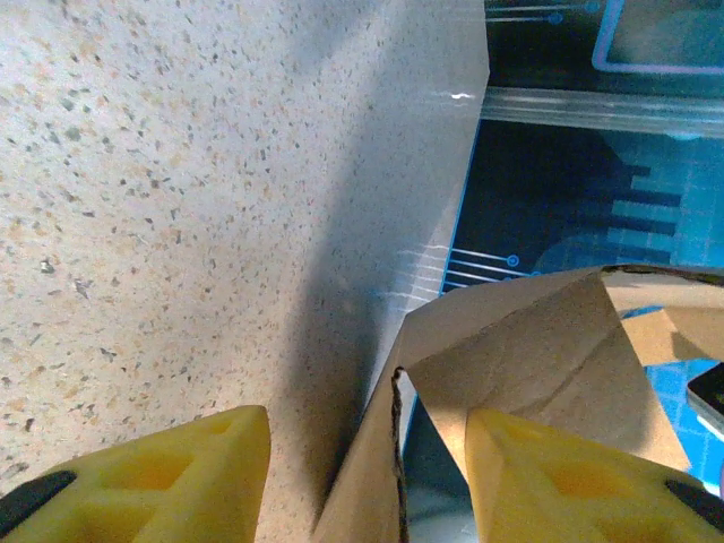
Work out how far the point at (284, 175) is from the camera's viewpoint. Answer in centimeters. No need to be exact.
21cm.
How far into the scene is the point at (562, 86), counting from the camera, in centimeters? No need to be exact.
66cm.
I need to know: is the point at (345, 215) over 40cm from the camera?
No.
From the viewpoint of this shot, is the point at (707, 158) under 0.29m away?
No.
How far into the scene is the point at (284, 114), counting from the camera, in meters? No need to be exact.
0.20m.
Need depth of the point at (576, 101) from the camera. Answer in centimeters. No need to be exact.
67cm.
